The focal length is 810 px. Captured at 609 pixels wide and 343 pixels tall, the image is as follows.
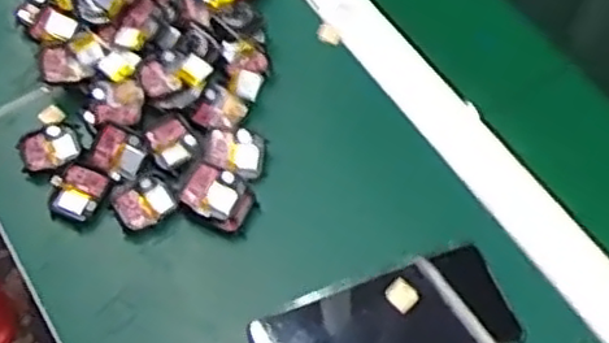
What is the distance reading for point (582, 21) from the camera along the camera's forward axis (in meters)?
1.093

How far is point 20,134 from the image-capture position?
59.6 centimetres

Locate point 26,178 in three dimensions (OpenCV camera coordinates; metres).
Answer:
(-0.203, 0.005, 0.578)

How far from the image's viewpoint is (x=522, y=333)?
1.715ft

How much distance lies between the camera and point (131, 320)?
20.97 inches

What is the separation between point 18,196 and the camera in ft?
1.868

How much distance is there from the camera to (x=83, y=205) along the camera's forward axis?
1.861ft

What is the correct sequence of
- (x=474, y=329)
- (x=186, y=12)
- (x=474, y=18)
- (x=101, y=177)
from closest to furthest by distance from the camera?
(x=474, y=329) → (x=101, y=177) → (x=186, y=12) → (x=474, y=18)

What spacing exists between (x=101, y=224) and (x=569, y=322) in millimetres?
323

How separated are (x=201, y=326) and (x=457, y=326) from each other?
165 mm

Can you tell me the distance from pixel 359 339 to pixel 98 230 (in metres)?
0.199

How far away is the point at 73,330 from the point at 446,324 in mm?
246

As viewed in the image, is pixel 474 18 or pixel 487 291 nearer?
pixel 487 291

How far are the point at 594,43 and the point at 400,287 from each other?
2.221 feet

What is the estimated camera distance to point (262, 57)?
2.054 ft

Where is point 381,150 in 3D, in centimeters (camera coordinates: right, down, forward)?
(5.6, -1.6, 59.4)

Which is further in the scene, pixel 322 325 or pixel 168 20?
pixel 168 20

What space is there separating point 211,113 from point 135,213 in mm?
99

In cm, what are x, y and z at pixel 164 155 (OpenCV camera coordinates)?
(-10.2, -1.2, 58.2)

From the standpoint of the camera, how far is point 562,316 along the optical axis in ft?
1.742

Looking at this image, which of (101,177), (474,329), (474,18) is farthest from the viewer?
(474,18)

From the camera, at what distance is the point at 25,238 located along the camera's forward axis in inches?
21.77
